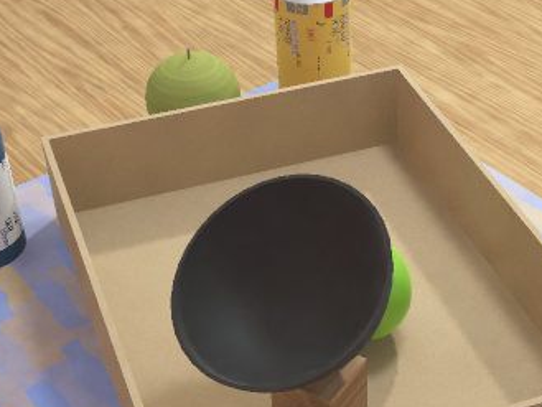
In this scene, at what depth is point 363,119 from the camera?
1051 mm

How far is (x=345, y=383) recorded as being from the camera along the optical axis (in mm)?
770

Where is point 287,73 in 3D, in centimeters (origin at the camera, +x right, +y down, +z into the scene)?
(1.5, -11.3, 109.0)

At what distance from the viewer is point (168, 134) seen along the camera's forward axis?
1001 mm

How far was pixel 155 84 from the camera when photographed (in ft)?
3.468

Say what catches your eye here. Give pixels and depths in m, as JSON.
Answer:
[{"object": "cube", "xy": [325, 406], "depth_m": 0.762}, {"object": "bowl", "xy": [282, 284], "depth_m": 0.818}]

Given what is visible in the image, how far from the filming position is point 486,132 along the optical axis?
2.289m

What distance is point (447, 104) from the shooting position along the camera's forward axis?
7.797ft

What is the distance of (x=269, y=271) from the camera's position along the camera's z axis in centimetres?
82.4

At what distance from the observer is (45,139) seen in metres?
0.971
